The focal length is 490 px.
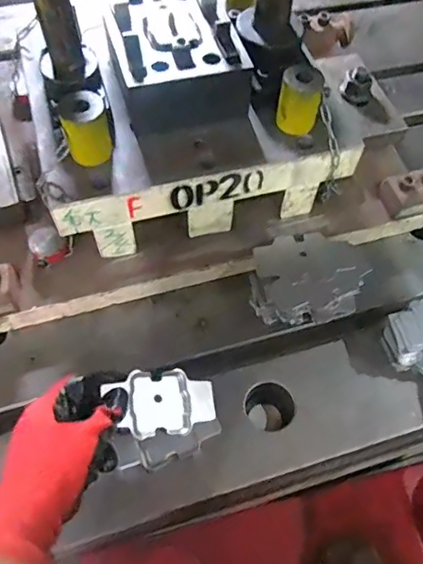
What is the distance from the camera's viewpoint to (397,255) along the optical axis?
0.612 metres

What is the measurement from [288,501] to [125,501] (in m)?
0.168

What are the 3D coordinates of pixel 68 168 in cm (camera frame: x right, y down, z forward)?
(-14.0, -11.1, 48.9)

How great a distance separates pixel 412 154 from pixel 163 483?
0.648m

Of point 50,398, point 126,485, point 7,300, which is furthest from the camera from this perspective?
point 7,300

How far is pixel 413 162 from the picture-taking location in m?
0.808

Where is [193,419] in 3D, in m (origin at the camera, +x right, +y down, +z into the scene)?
(-0.016, 0.129, 0.452)

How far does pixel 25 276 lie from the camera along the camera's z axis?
0.538m

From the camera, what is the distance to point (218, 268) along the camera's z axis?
0.557 meters

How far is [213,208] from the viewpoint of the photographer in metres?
0.528

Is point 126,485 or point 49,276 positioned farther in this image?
point 49,276

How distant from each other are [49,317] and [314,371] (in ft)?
0.968

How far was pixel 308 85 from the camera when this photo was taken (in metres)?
0.477

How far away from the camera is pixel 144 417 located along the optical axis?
436 millimetres

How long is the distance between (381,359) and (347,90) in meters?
0.358

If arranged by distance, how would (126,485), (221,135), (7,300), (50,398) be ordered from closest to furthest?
1. (50,398)
2. (126,485)
3. (7,300)
4. (221,135)

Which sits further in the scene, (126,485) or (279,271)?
(279,271)

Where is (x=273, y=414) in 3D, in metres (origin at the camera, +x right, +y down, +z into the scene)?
(0.069, 0.146, 0.528)

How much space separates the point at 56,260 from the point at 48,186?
95mm

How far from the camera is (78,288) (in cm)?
53.8

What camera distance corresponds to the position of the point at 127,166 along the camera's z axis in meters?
0.492

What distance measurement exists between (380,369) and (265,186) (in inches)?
9.19
